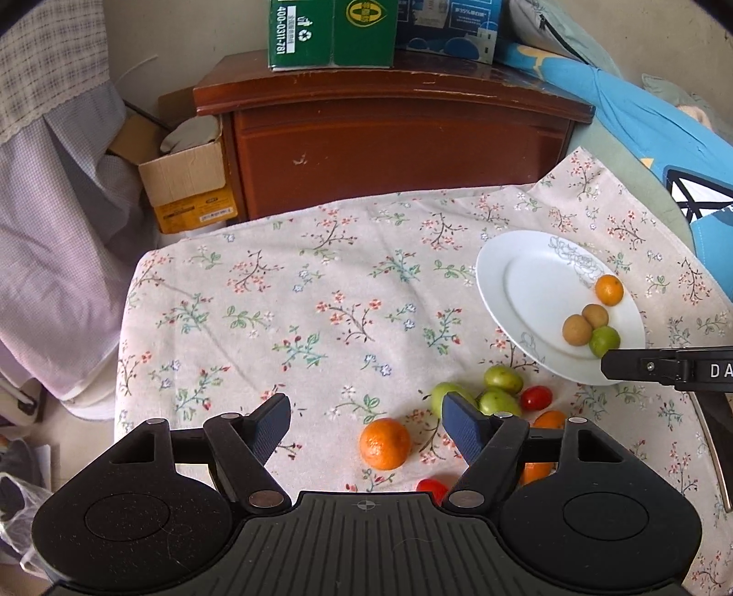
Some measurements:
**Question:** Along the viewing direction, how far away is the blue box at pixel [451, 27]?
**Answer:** 40.0 centimeters.

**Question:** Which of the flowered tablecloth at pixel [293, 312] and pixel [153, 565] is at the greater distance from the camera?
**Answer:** The flowered tablecloth at pixel [293, 312].

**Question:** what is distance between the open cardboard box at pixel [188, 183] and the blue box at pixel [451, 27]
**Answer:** 48.5 centimeters.

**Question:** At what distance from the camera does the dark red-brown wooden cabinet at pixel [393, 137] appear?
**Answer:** 33.4 centimeters.

